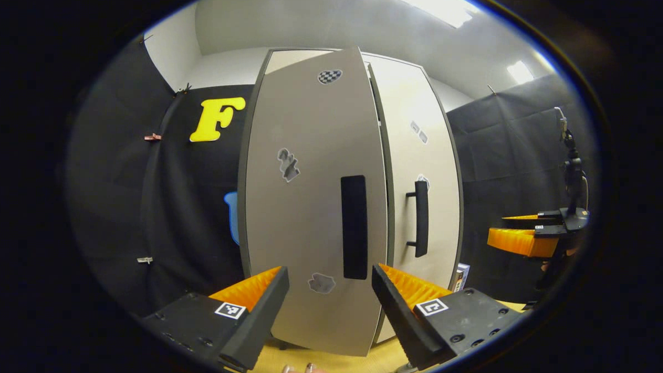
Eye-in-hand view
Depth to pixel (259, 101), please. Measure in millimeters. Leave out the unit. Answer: 368
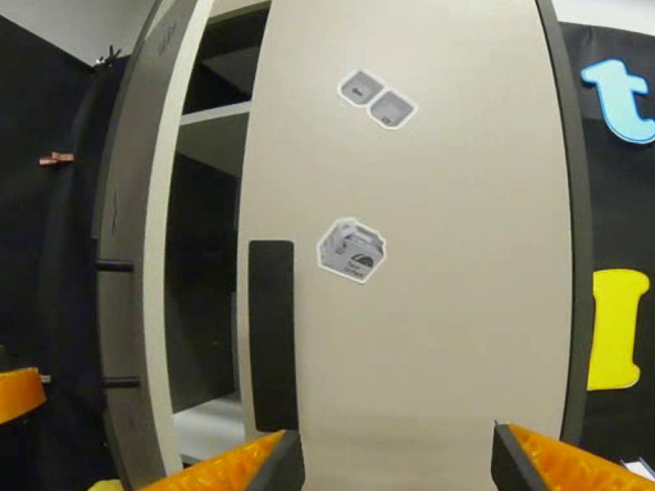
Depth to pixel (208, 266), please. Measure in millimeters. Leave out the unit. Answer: 652
